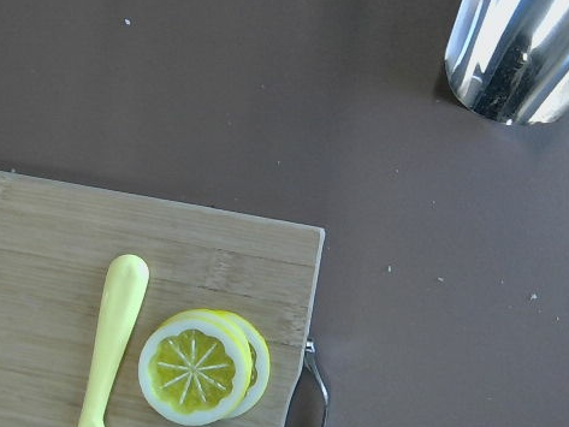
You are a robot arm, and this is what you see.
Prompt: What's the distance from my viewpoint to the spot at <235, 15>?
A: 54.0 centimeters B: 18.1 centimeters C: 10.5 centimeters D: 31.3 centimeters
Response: D

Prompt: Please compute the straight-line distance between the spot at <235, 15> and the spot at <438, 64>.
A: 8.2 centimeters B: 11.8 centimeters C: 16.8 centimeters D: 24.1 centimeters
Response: B

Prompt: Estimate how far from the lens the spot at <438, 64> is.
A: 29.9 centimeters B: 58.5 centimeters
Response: A

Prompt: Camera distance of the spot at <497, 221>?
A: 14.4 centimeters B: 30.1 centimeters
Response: B

